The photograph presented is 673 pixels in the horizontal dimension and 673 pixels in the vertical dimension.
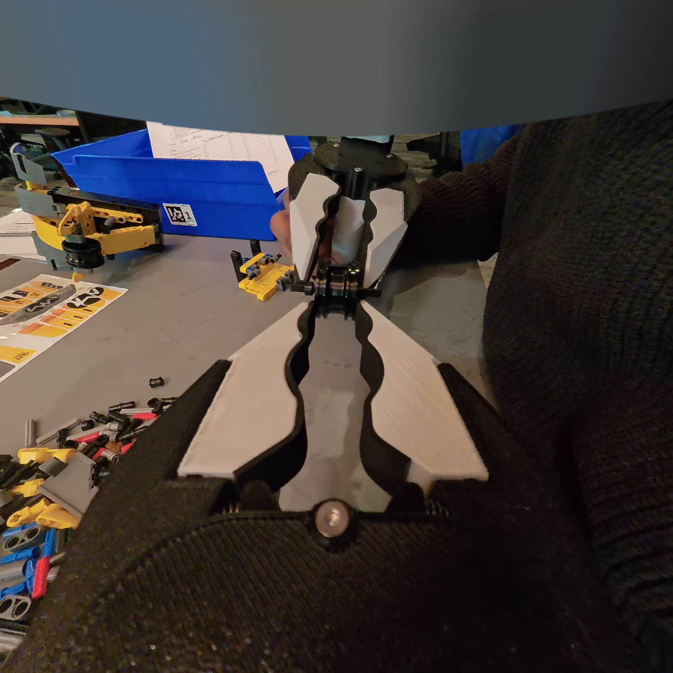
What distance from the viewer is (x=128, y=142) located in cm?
46.9

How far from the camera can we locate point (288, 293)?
0.320 meters

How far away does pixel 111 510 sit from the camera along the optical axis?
0.057 metres

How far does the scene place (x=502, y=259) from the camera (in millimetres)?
240

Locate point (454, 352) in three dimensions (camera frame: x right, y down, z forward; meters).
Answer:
(0.103, 0.014, 0.254)

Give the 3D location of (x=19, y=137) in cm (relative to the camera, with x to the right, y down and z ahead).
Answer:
(-281.6, -177.8, 259.4)

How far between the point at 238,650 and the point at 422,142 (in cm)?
226.9

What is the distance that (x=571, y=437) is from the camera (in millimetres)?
152

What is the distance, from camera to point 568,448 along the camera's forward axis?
154 mm

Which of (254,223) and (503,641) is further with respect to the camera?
(254,223)

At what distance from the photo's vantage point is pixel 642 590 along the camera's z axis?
102 mm

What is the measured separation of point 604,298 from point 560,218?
0.067 m

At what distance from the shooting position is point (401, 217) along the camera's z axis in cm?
18.7

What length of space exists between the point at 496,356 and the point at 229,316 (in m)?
0.242

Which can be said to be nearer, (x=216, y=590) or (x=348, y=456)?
(x=216, y=590)

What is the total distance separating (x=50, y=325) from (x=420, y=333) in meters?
0.355

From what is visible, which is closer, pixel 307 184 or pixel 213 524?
pixel 213 524

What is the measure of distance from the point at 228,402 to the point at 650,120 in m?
0.190

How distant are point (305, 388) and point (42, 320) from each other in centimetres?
27.8

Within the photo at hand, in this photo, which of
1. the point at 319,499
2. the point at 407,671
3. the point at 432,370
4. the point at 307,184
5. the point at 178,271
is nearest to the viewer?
the point at 407,671

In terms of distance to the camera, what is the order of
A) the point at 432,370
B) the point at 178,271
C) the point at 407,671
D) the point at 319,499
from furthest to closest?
the point at 178,271
the point at 319,499
the point at 432,370
the point at 407,671

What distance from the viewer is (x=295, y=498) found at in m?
0.172

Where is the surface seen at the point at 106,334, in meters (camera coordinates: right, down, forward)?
(-0.215, -0.002, 0.275)
